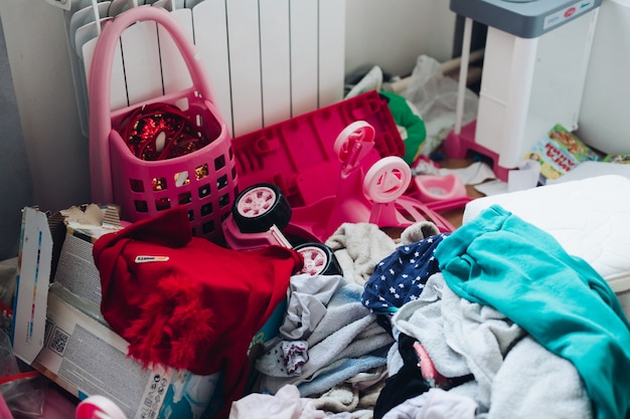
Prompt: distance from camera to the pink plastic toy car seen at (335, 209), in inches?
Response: 102.6 inches.

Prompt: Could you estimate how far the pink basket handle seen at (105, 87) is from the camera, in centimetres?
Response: 236.3 centimetres.

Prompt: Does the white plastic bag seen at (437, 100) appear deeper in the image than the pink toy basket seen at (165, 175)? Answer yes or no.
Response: Yes.

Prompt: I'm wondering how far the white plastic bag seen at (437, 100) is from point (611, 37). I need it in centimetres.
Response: 49.6 centimetres.

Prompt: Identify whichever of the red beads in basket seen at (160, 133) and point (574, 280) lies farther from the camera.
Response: The red beads in basket seen at (160, 133).

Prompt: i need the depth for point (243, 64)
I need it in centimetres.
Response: 262.6 centimetres.

